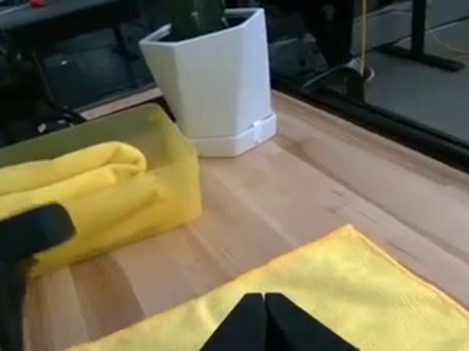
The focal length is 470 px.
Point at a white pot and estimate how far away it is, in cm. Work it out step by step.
Location: (210, 68)
Endpoints: (203, 35), (234, 155)
Span in pixels = √((234 - 203)² + (155 - 35)²) = 124 px
Actual span ≈ 13.7 cm
Distance = focal length × actual span / span in pixels = 470 × 13.7 / 124 = 51.9 cm
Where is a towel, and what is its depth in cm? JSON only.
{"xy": [382, 308], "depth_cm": 32.1}
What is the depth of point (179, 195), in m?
0.436
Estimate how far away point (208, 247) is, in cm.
41.7
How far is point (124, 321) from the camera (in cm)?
35.9
